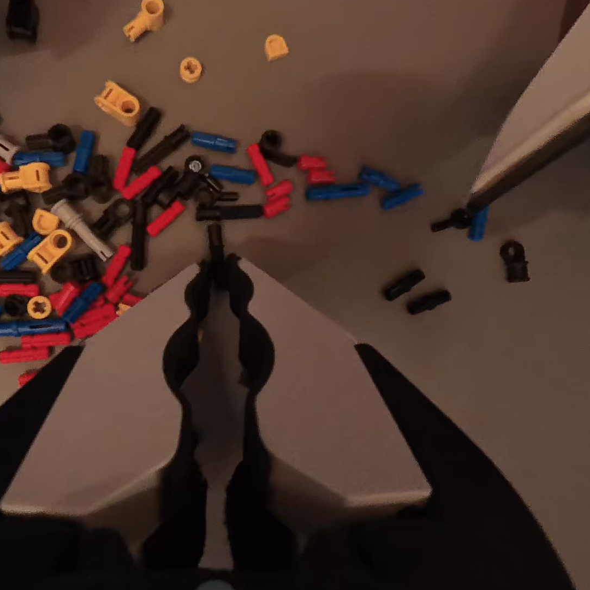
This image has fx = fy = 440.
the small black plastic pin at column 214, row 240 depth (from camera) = 152 mm
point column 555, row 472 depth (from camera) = 192 mm
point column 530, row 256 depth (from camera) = 195 mm
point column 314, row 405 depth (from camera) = 82 mm
